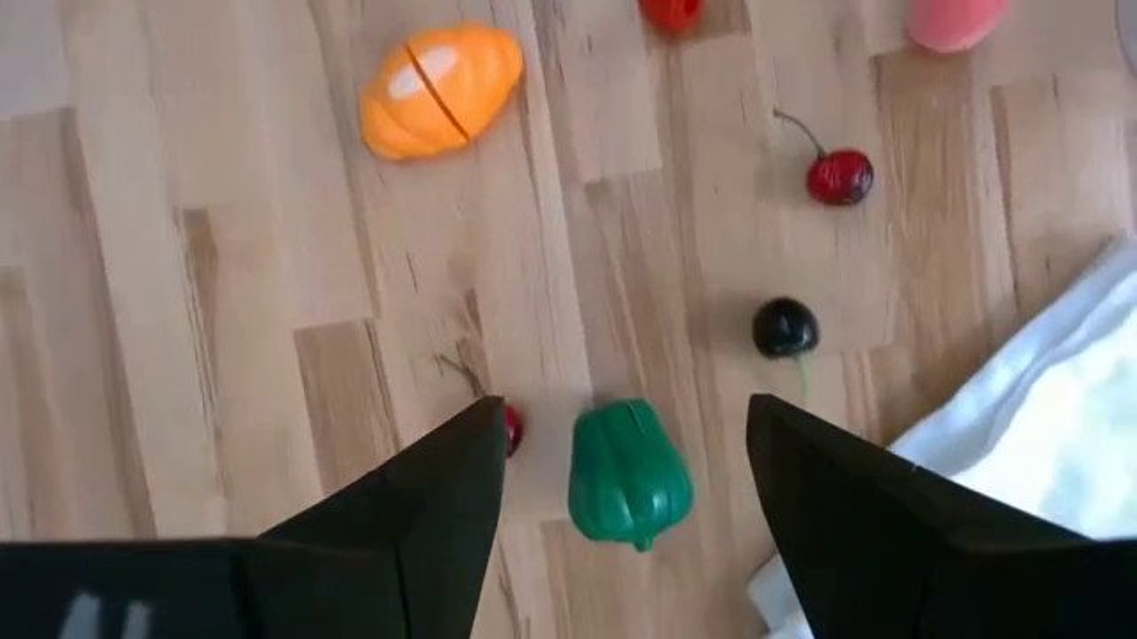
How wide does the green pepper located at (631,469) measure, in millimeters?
It's about 46 mm across.
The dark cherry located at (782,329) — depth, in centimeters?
22.4 cm.
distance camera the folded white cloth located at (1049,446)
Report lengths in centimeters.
Its depth is about 22.2 cm.
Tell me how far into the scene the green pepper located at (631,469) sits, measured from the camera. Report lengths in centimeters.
It's 21.0 cm away.
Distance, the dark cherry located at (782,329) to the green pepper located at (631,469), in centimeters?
About 8.0 cm apart.
